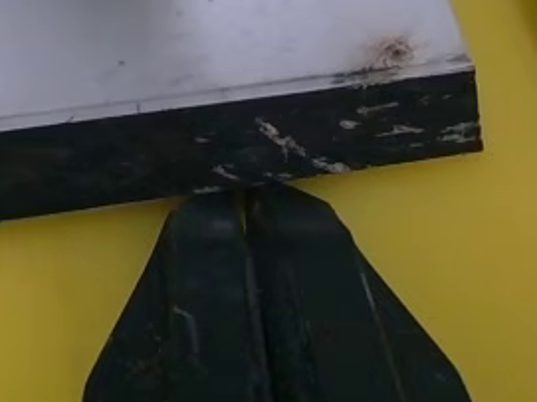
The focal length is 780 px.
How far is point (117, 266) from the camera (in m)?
0.09
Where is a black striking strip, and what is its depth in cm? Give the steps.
Position in the image: (139, 161)
Endpoints: (144, 112), (156, 199)
Apparent size = sqrt((156 - 144)^2 + (199 - 112)^2) = 88 px
Actual size ≈ 1.1 cm
Distance from the camera = focal length * actual size / apparent size = 780 * 1.1 / 88 = 9.8 cm
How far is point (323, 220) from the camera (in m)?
0.09
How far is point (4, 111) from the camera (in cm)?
9.7
